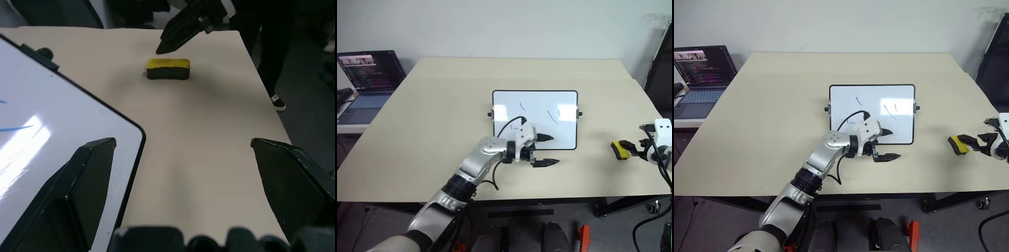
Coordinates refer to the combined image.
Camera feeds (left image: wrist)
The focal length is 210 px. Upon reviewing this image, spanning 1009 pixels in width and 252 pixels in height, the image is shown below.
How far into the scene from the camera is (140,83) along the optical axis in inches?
12.47

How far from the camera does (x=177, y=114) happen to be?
26.7cm

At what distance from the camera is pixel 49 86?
0.189 metres

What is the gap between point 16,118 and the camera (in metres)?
0.155

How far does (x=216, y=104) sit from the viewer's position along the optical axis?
0.288 m

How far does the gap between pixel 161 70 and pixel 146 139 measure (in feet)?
0.459

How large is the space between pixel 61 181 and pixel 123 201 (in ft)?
0.380

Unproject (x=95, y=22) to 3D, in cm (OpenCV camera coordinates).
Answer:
(-29.6, -43.4, 85.1)

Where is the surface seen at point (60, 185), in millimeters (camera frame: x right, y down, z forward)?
(-32, 17, 61)

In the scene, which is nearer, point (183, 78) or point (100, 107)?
point (100, 107)

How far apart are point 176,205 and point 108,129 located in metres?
0.097

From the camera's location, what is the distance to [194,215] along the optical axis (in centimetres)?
16.9

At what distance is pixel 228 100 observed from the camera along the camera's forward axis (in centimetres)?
29.6

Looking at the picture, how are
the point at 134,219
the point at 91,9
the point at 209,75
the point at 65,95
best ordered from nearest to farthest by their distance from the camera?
1. the point at 134,219
2. the point at 65,95
3. the point at 209,75
4. the point at 91,9

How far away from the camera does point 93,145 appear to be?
0.081 m

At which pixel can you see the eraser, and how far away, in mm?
(167,68), 320 mm

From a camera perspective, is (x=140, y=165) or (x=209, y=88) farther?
(x=209, y=88)

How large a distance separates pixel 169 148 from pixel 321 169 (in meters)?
0.163
